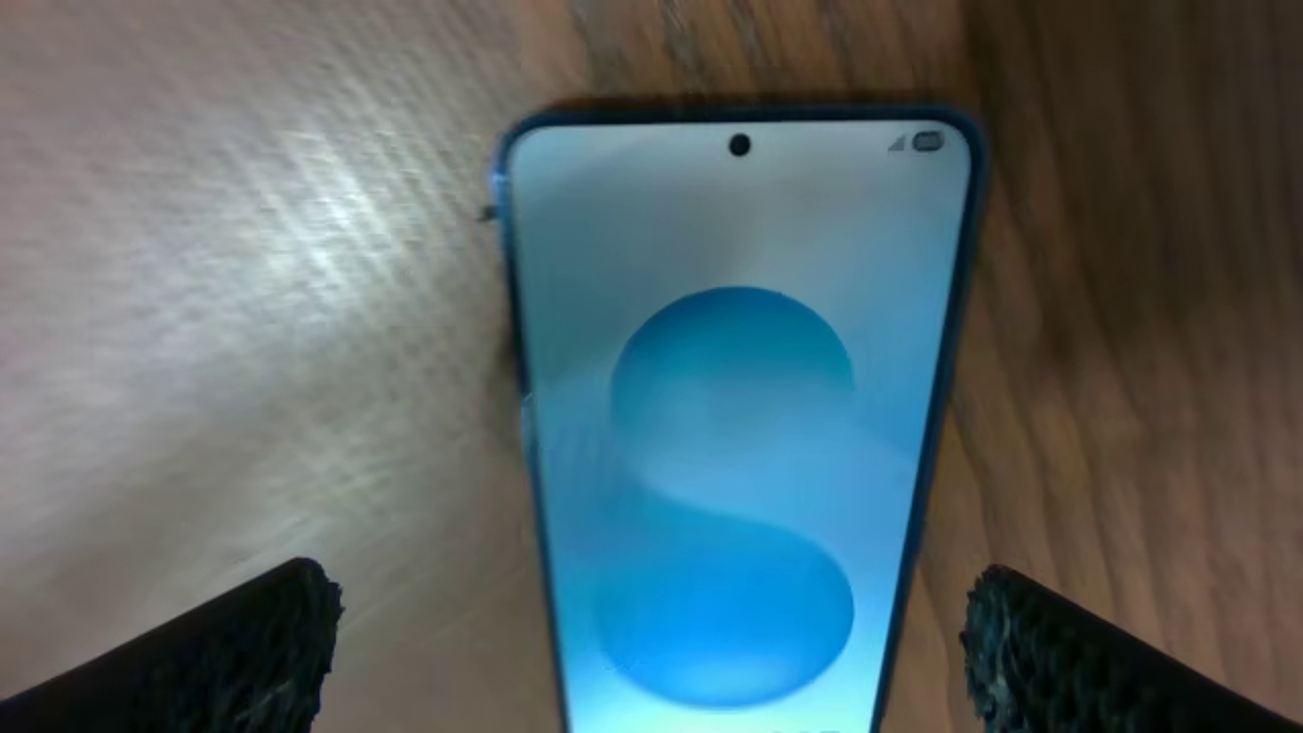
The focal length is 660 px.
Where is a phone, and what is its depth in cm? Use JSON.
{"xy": [740, 243], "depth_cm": 10.9}
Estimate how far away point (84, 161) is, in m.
0.105
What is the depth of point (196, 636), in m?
0.069
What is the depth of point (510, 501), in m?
0.136
